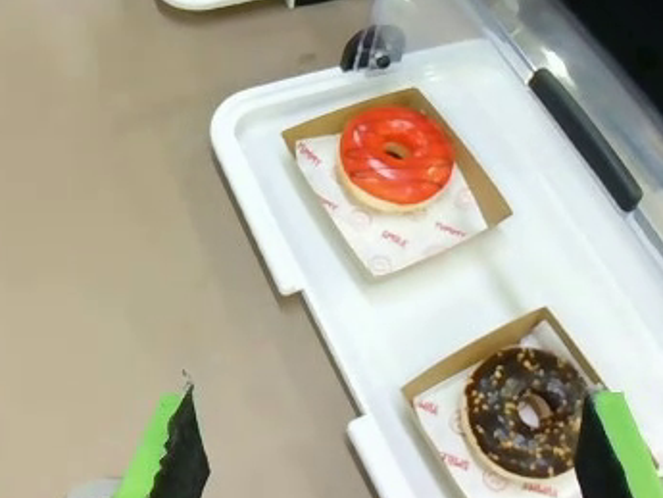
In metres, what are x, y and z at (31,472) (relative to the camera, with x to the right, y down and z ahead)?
(-0.197, 0.146, 0.412)

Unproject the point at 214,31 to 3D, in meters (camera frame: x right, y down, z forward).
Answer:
(-0.111, -0.201, 0.621)

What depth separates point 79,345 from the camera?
1.508 feet

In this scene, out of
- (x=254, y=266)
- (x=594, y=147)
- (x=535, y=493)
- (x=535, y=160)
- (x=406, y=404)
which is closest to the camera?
(x=594, y=147)

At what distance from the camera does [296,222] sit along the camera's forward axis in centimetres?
51.7

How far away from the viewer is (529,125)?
59.7 centimetres

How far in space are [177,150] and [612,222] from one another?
364 millimetres

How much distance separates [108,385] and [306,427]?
0.445ft

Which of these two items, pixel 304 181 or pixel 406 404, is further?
pixel 304 181

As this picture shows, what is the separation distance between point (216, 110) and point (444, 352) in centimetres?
25.5

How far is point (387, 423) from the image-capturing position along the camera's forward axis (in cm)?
44.3

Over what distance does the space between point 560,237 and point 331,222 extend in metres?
0.187

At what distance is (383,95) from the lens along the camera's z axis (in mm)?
557

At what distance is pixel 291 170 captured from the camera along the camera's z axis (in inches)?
21.25

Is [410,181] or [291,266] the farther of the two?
[410,181]

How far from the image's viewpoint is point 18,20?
1.985ft

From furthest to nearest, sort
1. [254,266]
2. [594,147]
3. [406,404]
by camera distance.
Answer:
[254,266]
[406,404]
[594,147]

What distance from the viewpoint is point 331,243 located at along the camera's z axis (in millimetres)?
515

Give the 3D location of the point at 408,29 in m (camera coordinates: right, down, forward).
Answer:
(0.063, -0.181, 0.553)

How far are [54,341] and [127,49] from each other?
28.3 cm

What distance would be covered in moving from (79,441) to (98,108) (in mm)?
280

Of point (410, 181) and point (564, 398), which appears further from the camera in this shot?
point (410, 181)

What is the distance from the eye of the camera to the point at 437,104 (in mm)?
595
